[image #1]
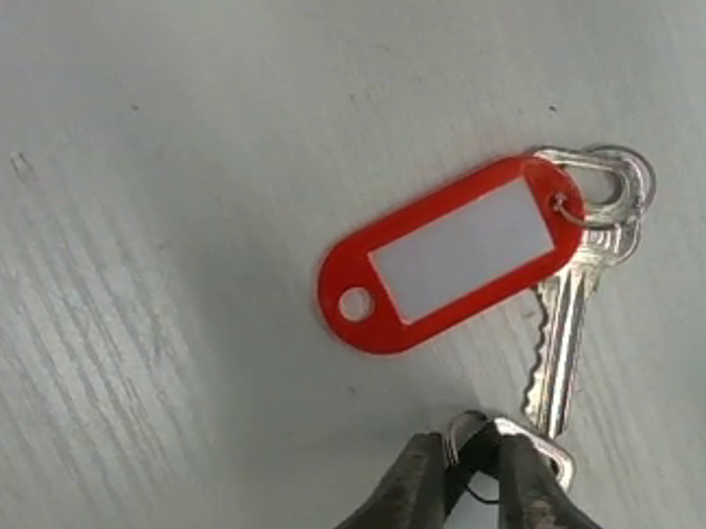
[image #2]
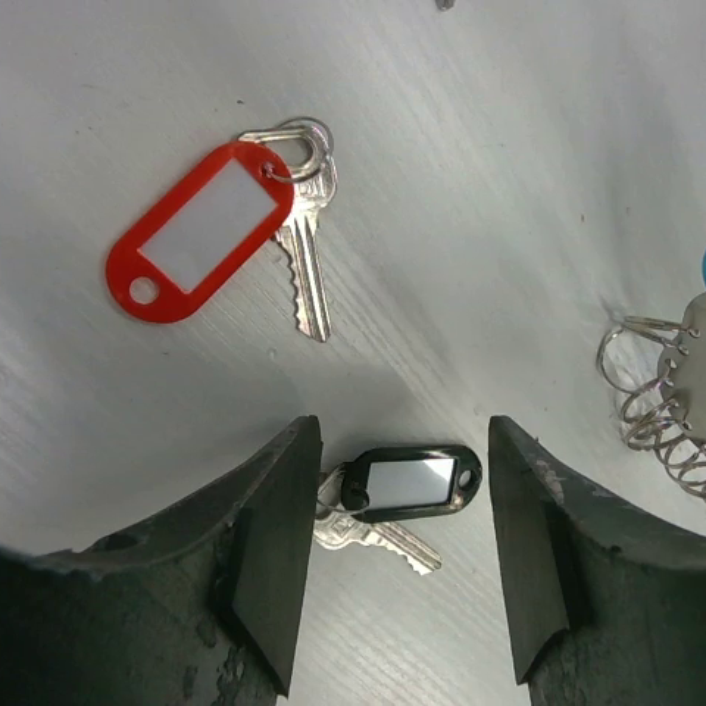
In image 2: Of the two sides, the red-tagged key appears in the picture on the left.
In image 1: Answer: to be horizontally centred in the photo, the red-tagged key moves left.
